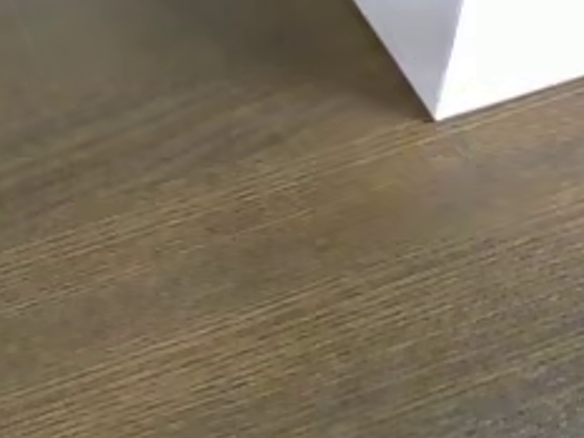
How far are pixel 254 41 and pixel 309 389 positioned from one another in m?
0.141

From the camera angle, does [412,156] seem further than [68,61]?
No

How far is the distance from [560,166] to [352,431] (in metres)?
0.113

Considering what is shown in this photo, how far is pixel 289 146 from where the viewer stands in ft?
0.916

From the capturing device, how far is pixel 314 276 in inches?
9.83

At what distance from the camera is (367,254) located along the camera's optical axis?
25.5 centimetres

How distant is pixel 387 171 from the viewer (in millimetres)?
273

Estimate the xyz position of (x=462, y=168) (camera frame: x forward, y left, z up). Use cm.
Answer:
(27.4, -5.3, 1.6)

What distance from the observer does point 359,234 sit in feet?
0.848

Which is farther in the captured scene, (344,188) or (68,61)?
(68,61)

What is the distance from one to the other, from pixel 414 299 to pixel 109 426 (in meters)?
0.095

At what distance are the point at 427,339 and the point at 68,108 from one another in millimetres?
149

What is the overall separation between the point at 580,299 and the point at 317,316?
7.4 centimetres

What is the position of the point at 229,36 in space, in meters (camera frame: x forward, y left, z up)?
(0.311, 0.025, 0.070)

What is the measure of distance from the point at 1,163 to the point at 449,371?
16.2 centimetres

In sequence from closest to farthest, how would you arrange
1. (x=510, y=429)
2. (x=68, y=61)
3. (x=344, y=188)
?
(x=510, y=429)
(x=344, y=188)
(x=68, y=61)

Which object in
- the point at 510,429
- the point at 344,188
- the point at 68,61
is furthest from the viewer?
the point at 68,61

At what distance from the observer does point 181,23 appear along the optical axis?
315 mm

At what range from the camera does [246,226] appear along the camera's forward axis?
10.22 inches

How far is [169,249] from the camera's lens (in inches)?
10.00

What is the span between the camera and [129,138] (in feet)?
0.919

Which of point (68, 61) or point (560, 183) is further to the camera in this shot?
point (68, 61)

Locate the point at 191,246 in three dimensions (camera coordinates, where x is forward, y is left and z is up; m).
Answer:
(0.255, 0.032, -0.009)
